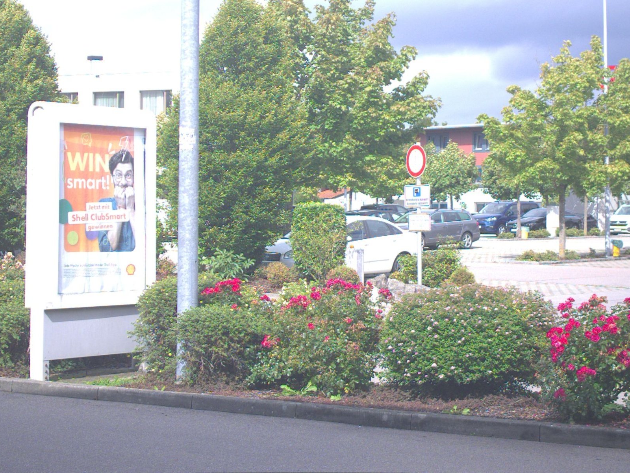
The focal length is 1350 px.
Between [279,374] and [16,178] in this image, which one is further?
[16,178]

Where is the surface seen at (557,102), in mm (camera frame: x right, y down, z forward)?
(6951, -3820, 38766)

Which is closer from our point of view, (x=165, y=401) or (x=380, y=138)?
(x=165, y=401)

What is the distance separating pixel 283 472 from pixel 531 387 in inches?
127

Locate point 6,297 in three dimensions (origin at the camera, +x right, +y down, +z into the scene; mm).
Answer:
(-3293, 639, 14362)

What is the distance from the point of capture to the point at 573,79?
38123mm

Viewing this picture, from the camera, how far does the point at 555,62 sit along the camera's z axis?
38.8 meters

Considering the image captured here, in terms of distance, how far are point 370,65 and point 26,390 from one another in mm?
20945

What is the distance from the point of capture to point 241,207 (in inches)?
1070

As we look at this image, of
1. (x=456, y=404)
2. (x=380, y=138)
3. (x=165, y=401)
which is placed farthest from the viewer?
(x=380, y=138)

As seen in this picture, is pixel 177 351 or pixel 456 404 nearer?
pixel 456 404

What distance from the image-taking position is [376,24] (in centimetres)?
3302

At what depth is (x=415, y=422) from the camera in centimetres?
986

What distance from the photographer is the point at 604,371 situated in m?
9.39

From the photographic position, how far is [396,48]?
31004mm

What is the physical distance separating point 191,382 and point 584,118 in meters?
28.1

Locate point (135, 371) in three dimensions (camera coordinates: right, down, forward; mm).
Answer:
(-1888, 1409, 14189)

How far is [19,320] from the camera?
13.6 metres

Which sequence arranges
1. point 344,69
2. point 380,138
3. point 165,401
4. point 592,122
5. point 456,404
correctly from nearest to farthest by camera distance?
point 456,404
point 165,401
point 344,69
point 380,138
point 592,122

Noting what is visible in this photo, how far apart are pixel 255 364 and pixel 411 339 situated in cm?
190

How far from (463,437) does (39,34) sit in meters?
25.8

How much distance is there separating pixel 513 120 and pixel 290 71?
1307 cm

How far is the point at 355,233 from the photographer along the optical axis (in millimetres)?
25526
